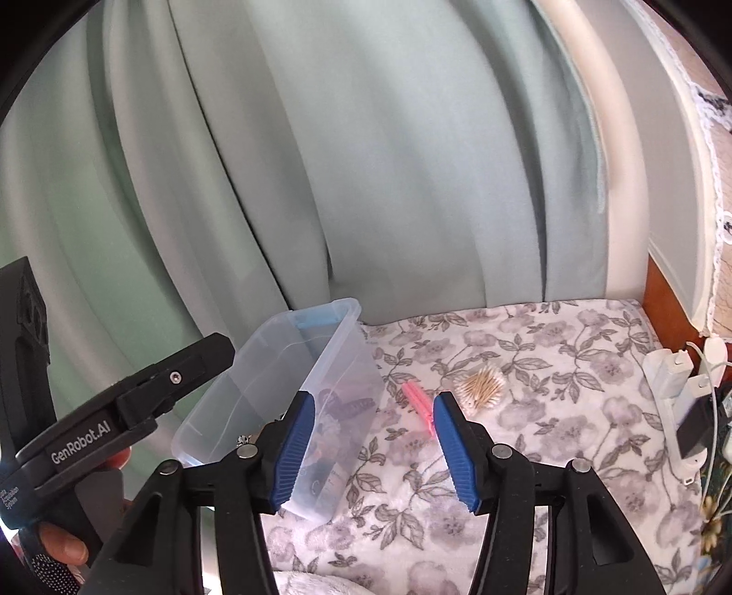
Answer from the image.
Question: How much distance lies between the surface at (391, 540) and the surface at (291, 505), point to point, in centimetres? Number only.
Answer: 11.9

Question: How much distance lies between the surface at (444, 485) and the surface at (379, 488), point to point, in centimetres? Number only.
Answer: 8.2

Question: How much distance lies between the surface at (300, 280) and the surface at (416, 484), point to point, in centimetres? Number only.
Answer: 40.6

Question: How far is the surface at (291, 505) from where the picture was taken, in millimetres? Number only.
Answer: 254

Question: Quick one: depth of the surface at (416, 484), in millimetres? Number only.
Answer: 301

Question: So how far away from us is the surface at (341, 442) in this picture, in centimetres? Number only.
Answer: 34.1

